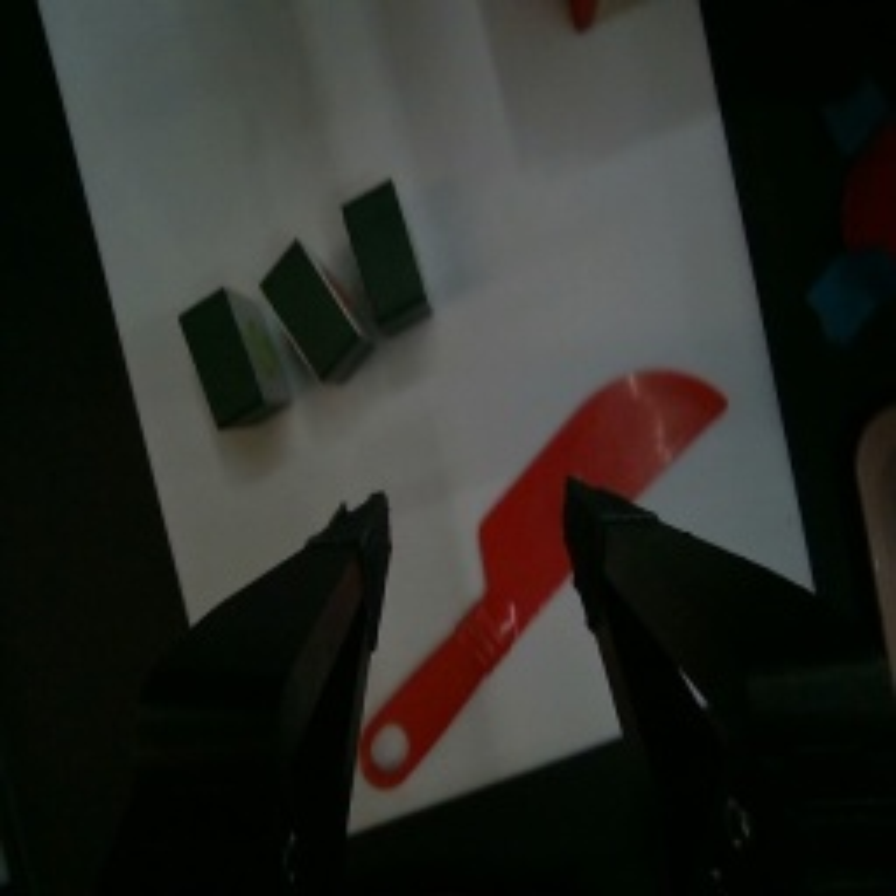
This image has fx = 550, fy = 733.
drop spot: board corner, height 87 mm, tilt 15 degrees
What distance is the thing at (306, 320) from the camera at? 20.2 centimetres
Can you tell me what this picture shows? A dim view past two dark gripper jaws shows a red plastic knife and three dark green blocks on a white board or sheet.
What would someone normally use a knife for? Cutting food
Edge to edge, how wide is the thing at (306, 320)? 2.1 centimetres
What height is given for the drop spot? 87 mm
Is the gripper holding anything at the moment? No, its jaws are open
